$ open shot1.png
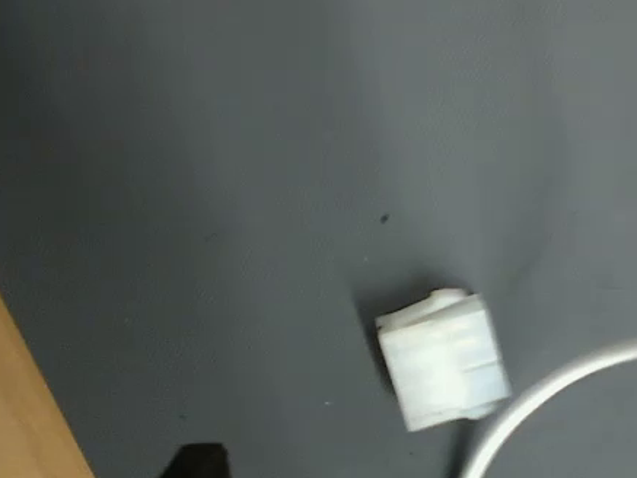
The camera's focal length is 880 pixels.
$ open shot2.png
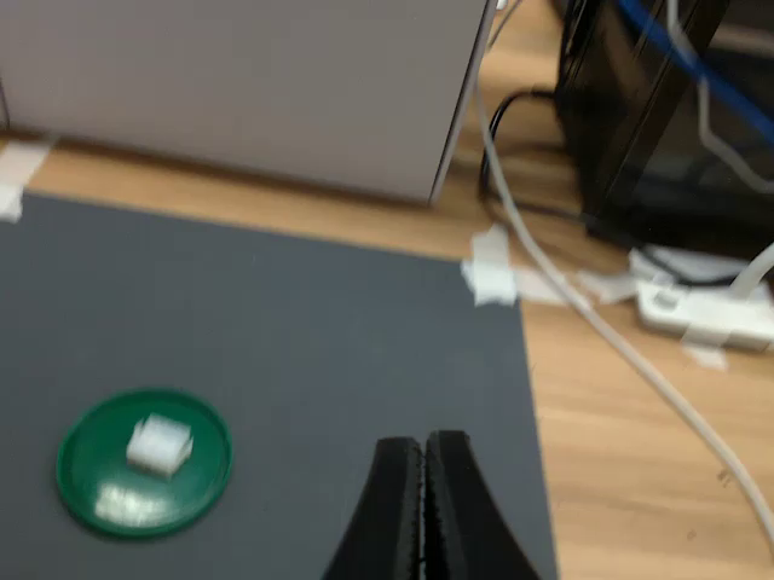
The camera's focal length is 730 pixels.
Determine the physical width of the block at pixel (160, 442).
32 millimeters.
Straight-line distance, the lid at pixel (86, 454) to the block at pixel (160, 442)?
37 millimeters.
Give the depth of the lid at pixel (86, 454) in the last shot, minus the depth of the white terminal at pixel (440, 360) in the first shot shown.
192 millimeters.
